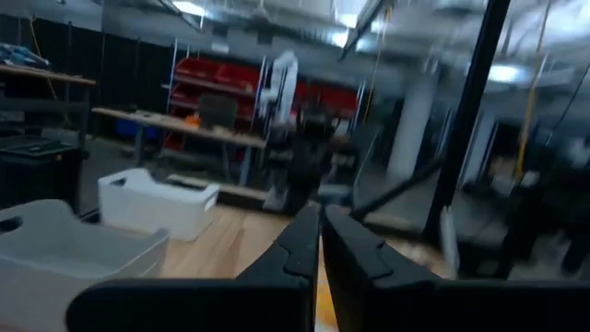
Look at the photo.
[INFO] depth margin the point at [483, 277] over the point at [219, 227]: 13.4 centimetres.
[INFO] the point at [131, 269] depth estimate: 31.4 centimetres.
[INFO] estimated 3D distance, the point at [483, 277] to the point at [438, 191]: 25.7 centimetres.
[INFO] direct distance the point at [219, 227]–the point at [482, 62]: 69.6 centimetres.
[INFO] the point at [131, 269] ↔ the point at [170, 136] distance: 355.8 centimetres.
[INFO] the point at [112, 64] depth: 355.3 centimetres.
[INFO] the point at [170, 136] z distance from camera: 357.0 centimetres.
